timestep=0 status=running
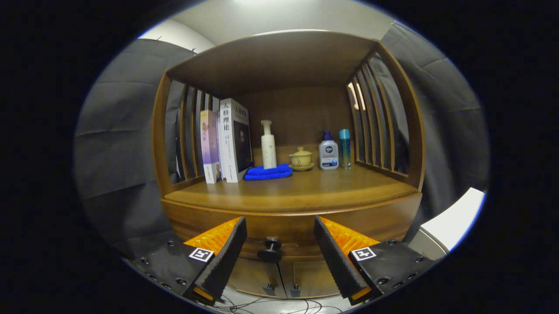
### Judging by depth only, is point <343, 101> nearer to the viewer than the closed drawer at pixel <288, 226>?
no

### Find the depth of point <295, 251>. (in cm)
19.3 centimeters

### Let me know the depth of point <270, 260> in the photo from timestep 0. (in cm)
16.0 centimeters

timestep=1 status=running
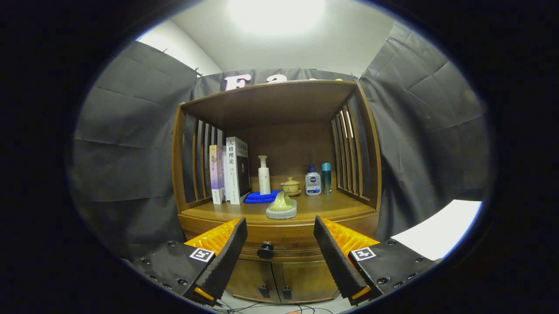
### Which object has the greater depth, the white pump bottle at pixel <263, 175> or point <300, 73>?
point <300, 73>

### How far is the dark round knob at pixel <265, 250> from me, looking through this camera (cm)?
24.4 centimeters

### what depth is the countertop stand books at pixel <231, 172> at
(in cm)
47.1 centimeters

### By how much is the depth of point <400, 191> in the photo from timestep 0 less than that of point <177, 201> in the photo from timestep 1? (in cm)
13.2 centimeters

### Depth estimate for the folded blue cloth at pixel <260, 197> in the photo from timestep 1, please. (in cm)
49.2 centimeters

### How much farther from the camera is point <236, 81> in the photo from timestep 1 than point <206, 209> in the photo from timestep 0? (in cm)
99.2 centimeters

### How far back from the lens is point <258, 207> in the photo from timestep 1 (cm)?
42.3 centimeters

